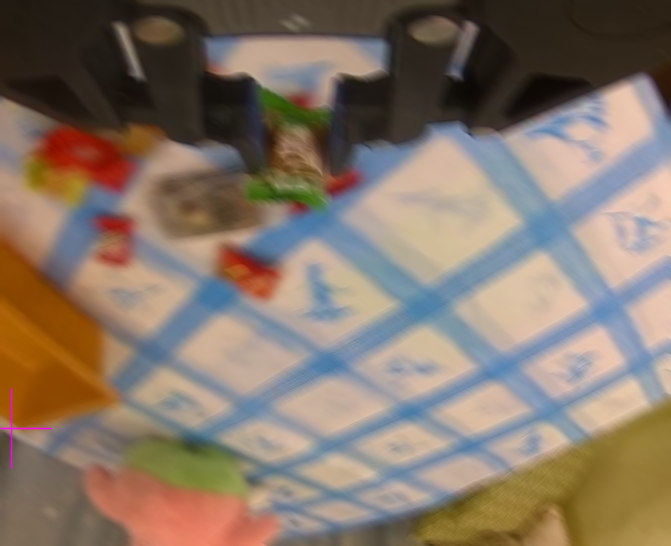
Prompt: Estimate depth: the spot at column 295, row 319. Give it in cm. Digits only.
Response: 38.4

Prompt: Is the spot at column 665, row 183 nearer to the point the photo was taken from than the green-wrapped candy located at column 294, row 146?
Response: No

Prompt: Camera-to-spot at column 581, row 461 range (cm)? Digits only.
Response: 106.8

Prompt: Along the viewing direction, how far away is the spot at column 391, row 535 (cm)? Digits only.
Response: 117.9

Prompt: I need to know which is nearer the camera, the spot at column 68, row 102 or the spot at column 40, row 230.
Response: spot at column 68, row 102

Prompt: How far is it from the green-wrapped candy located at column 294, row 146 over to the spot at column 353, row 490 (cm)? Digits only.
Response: 59.2

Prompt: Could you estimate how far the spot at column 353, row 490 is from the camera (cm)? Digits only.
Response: 62.3

